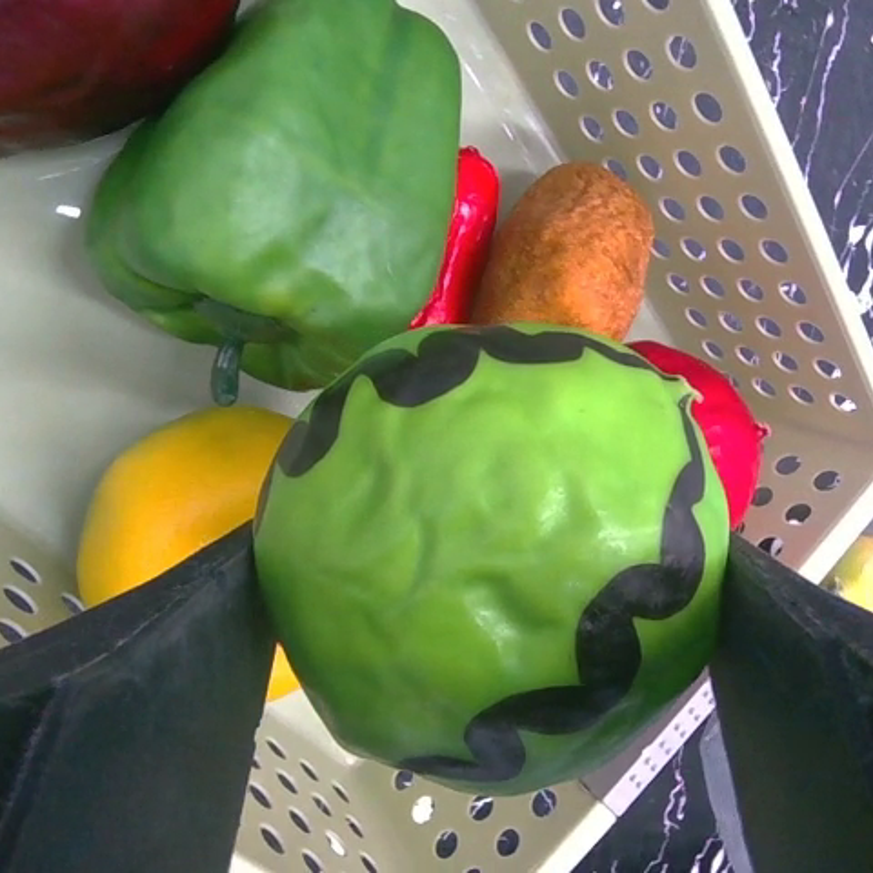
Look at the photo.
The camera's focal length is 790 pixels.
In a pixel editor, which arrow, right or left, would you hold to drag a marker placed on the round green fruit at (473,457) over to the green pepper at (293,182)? Left
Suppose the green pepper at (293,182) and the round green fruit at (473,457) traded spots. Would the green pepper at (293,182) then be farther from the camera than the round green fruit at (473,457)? No
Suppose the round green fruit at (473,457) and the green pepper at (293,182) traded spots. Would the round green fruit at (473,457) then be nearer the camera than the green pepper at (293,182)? No
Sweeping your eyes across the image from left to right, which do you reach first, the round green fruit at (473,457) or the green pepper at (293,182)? The green pepper
